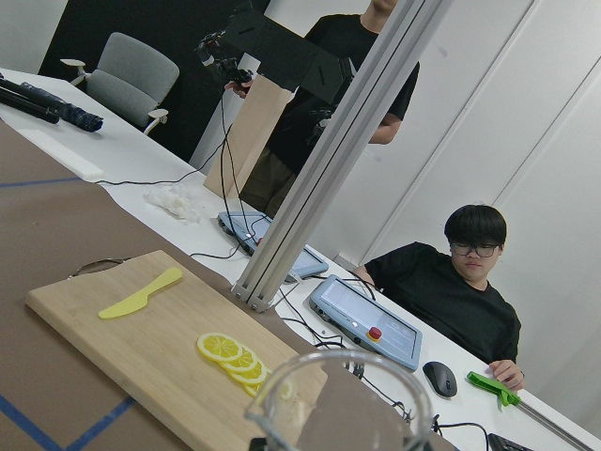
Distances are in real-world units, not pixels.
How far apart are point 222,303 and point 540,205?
2184mm

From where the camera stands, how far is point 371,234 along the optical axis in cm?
260.2

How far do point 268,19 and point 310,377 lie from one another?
4.088 ft

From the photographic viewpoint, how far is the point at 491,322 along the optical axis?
147.8cm

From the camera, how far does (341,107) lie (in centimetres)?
61.8

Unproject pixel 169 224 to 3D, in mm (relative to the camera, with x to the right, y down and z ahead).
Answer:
(-324, 0, 1066)

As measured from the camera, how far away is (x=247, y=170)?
1.420 meters

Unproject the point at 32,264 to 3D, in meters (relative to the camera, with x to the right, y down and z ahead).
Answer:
(-0.343, 0.051, 0.552)

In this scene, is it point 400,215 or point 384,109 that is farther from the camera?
point 400,215

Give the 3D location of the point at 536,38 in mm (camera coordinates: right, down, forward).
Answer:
(1192, -940, 2196)

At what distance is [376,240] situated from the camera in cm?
260.0

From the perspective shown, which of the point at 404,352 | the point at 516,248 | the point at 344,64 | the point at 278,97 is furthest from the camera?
the point at 516,248

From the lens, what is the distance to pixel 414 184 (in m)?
2.470

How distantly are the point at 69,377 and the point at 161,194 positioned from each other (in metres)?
0.743

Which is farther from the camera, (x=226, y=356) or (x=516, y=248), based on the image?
(x=516, y=248)

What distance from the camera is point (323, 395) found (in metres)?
0.227

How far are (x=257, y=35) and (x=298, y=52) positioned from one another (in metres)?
0.139

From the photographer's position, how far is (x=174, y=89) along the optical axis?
8.656 feet

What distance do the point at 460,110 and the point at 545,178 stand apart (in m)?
0.572

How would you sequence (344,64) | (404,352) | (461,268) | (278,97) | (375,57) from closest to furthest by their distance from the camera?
(375,57) < (404,352) < (344,64) < (278,97) < (461,268)

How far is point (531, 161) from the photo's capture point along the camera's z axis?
2.290 meters

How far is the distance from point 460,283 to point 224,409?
1225 millimetres

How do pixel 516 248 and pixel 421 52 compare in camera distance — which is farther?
pixel 516 248
